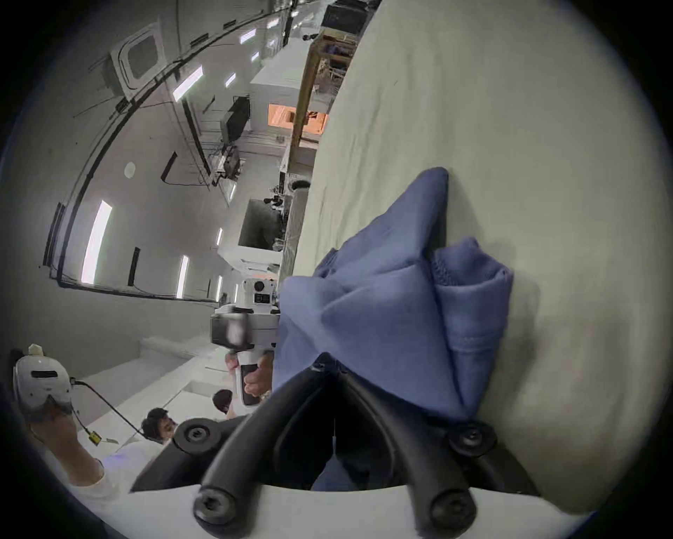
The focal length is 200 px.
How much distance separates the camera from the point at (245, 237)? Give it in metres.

about 6.922 m

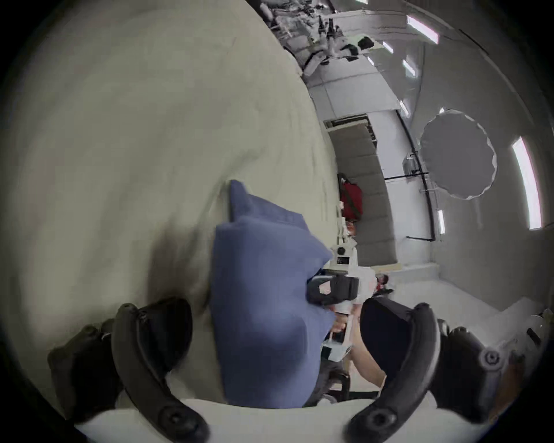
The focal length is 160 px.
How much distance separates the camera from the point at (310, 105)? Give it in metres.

about 0.649 m

